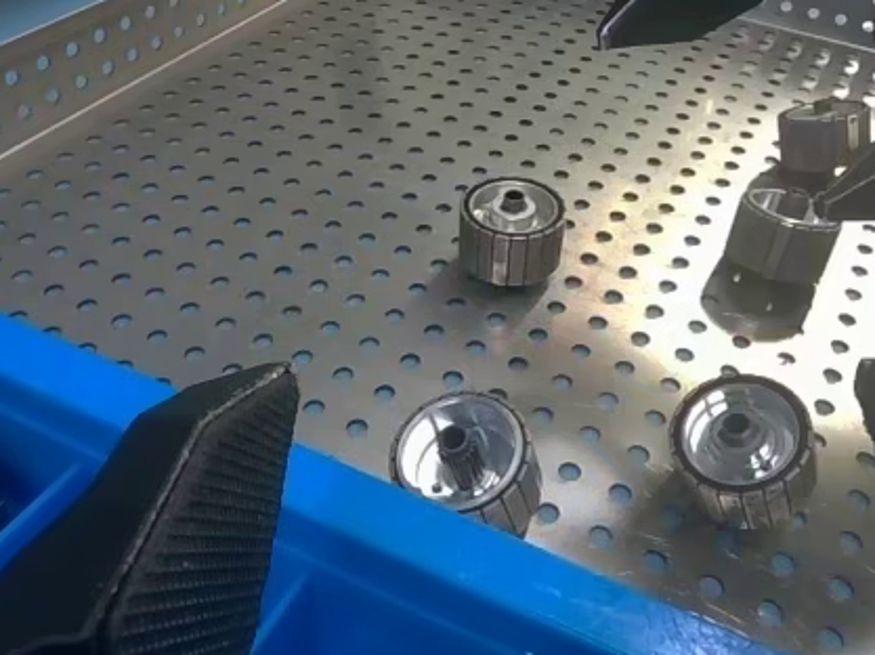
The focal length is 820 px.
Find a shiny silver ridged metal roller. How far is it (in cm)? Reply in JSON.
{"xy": [513, 219], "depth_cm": 27.4}
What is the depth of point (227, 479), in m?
0.080
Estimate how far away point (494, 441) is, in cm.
20.8
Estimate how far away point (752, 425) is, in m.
0.215
